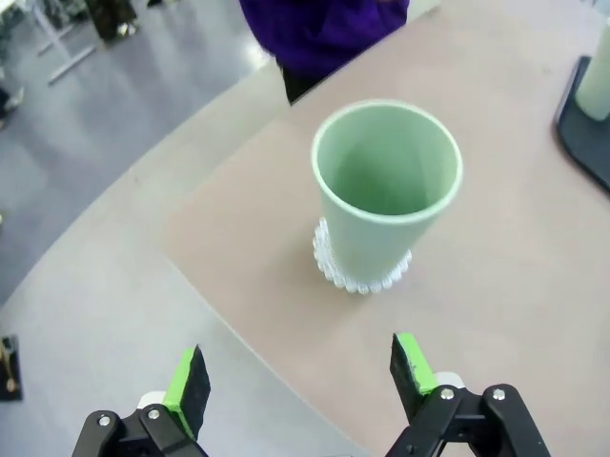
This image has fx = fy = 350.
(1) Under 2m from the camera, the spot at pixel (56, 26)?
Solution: no
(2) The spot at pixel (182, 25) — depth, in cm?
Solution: 213cm
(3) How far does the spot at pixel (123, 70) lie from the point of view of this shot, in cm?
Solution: 194cm
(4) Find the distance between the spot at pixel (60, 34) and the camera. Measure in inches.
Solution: 97in
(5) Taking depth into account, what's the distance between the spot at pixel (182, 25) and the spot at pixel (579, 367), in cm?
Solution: 278cm
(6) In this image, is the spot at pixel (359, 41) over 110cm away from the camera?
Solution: no
